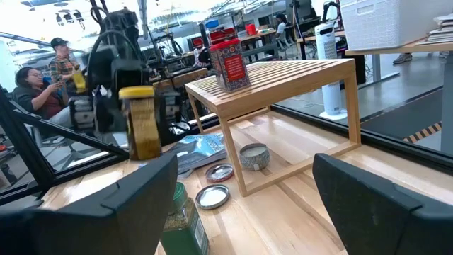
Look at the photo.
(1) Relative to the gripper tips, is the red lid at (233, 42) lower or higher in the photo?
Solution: The red lid at (233, 42) is higher in the photo.
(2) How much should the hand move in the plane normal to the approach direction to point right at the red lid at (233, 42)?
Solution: Move 2 mm to the right and 54 mm up.
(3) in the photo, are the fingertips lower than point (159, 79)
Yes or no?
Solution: Yes.
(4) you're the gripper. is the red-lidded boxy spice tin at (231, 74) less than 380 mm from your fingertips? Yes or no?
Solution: yes
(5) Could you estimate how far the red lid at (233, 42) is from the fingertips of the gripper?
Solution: The red lid at (233, 42) is 308 mm away.
